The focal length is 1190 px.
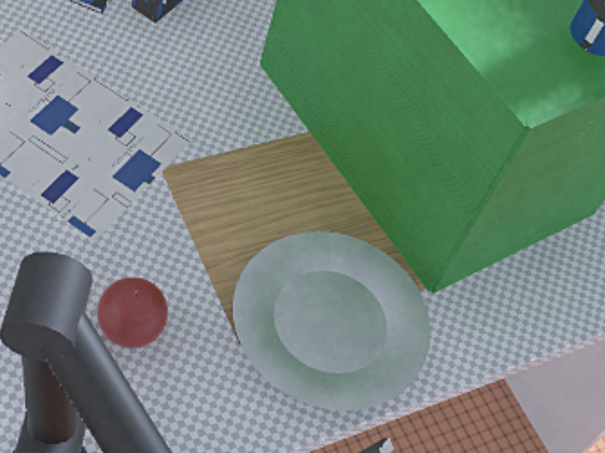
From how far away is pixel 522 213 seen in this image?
4.846ft

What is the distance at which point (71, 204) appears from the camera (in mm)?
1495

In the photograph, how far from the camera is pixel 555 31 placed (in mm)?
1342

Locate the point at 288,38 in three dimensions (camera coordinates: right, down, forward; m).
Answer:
(-0.019, -0.254, 1.595)

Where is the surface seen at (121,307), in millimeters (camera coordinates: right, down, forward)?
(-206, 93, 1347)

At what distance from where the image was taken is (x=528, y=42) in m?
1.323

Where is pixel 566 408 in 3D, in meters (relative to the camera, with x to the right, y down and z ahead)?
(0.459, 0.318, 2.125)

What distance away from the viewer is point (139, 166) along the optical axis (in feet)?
5.081

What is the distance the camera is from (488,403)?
2244mm

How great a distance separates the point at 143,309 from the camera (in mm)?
1351

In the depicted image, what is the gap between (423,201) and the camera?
1.467m

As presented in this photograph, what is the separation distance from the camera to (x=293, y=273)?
1502mm

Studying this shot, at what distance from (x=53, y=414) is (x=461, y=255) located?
1.894ft
